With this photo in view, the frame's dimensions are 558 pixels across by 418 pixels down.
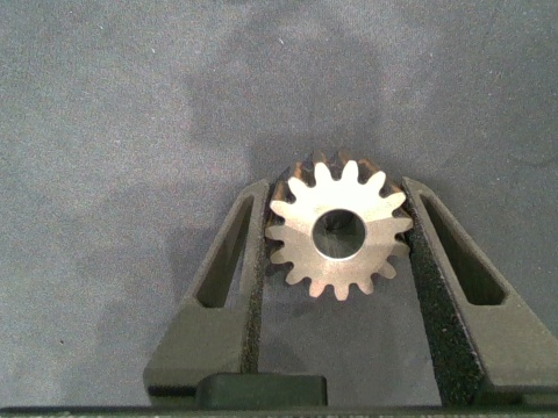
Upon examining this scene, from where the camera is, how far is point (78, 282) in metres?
0.143

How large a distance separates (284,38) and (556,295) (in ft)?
0.432

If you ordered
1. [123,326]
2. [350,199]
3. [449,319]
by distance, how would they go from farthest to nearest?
[123,326] → [350,199] → [449,319]

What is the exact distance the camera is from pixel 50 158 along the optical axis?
12.9 centimetres

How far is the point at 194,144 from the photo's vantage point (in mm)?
124

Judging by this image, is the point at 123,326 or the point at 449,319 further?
the point at 123,326

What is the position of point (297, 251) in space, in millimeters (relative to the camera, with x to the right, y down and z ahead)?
(5, 12, 109)

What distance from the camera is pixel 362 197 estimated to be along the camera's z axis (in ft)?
0.341

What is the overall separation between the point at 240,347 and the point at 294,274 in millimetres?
45

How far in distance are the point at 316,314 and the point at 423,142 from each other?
7.3 centimetres

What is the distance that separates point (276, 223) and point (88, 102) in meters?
0.072

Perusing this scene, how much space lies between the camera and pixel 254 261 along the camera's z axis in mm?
85

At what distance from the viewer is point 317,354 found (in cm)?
14.7

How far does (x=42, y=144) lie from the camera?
0.127 meters

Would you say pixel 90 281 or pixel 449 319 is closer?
pixel 449 319

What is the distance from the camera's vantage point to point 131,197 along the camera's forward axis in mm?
131

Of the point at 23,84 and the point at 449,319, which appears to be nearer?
the point at 449,319

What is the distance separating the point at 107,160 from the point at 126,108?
0.019 metres

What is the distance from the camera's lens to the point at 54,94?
0.122 m

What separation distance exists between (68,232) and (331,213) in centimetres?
9.3

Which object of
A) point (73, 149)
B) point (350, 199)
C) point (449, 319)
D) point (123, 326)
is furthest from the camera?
point (123, 326)

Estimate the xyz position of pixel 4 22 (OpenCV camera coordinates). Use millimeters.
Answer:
(-82, -56, 117)

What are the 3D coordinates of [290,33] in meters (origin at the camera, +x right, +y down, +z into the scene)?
(0.003, -0.052, 0.112)
